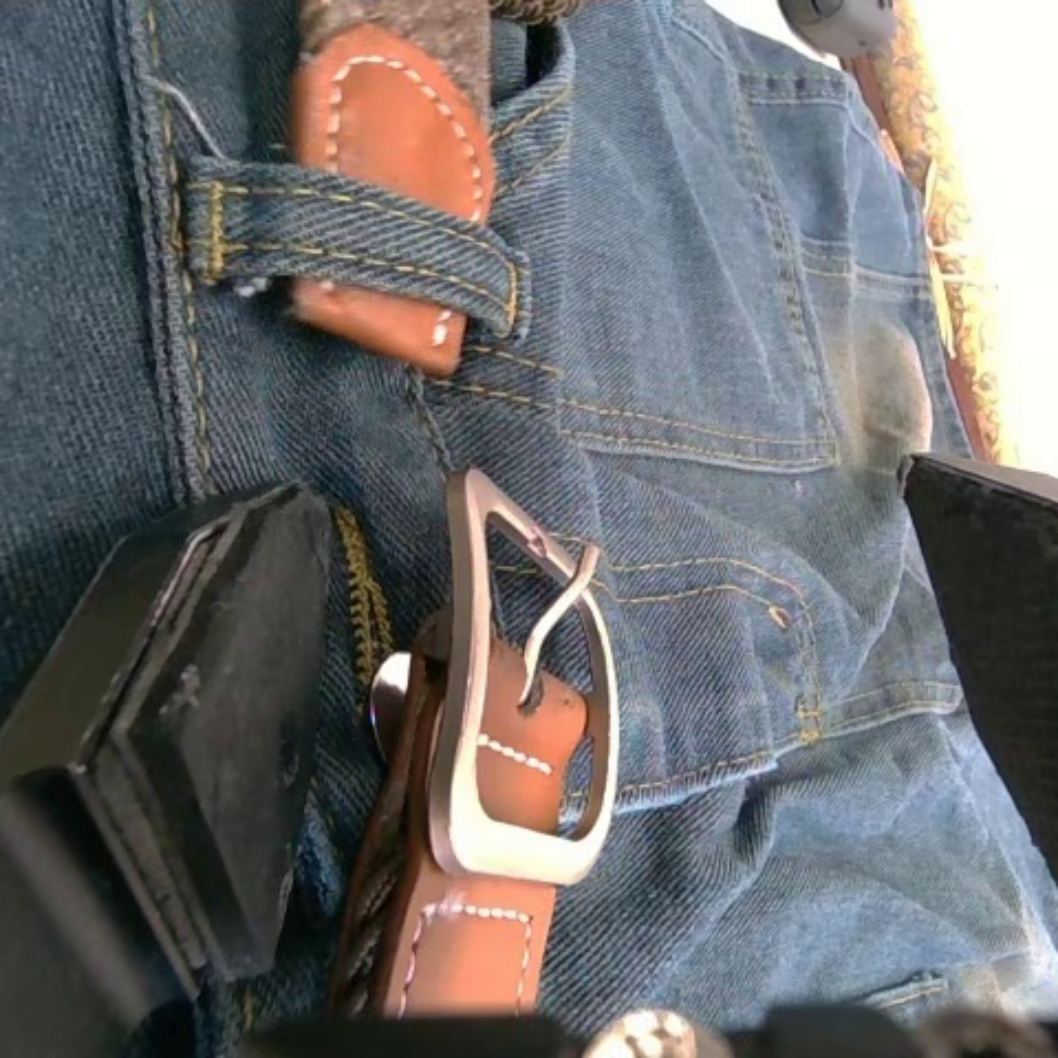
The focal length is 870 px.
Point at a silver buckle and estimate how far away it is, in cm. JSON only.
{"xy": [474, 843], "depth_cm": 8.6}
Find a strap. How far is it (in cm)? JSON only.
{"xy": [455, 946], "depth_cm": 8.7}
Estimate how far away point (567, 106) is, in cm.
14.8
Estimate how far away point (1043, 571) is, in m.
0.07
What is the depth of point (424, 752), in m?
0.09
